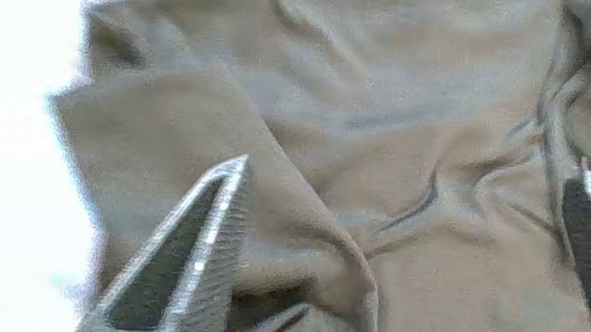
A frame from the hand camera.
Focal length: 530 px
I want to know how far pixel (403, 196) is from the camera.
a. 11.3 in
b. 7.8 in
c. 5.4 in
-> a
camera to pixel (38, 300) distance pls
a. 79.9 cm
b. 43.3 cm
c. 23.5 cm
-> c
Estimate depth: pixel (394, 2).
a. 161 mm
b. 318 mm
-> b
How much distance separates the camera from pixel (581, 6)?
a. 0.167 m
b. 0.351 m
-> b
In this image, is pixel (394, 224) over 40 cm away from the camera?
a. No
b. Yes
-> a
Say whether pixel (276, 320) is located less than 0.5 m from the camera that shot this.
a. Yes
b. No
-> a
